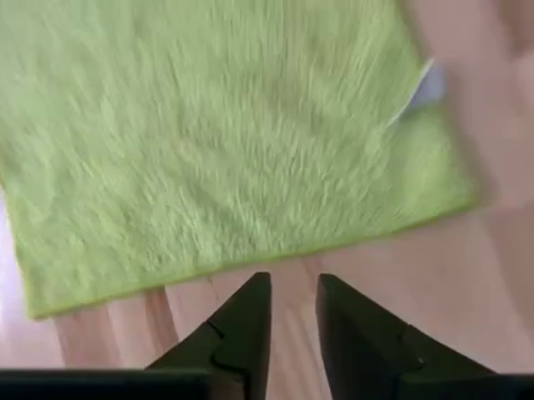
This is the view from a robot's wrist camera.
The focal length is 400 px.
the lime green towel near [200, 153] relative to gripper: left: 0.049 meters, then up: 0.014 meters, then forward: 0.143 meters
